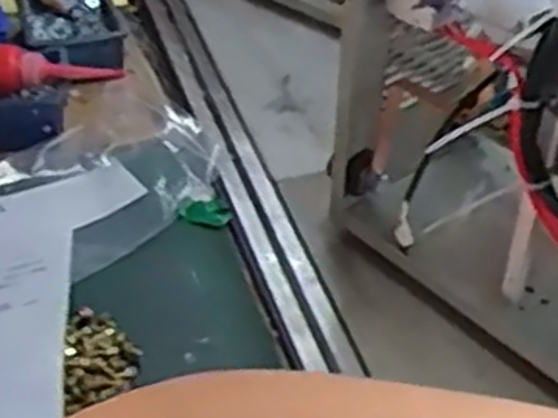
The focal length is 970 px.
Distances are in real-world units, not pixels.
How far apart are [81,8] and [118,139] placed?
0.215 m

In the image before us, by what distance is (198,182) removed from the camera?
0.797 meters

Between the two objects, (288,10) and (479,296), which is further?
(288,10)

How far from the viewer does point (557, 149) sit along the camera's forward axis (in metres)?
0.628

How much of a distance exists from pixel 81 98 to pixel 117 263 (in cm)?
22.7

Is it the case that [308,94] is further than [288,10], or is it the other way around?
[288,10]

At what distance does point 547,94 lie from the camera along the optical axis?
0.606m

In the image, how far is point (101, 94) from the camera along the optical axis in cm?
91.0

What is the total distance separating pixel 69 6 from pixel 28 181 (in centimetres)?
24.4

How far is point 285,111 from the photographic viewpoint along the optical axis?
98.2cm

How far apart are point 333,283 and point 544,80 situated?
0.869 feet

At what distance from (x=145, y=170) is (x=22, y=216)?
0.347 feet

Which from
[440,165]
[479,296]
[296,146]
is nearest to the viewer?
[479,296]

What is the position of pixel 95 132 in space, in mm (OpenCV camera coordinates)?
(-163, -68, 866)

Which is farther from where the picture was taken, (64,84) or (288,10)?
(288,10)

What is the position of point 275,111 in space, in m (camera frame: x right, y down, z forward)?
(-0.003, -0.100, 0.987)

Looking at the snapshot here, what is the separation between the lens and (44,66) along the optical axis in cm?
86.3

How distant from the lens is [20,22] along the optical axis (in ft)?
3.319

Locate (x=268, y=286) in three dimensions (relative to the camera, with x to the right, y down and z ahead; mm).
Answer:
(-9, 61, 766)

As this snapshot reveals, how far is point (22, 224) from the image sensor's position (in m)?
0.778

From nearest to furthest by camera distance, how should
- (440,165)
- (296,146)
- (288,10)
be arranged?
(440,165)
(296,146)
(288,10)

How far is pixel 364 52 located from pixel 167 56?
35.6 centimetres

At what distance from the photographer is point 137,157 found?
82.4 centimetres
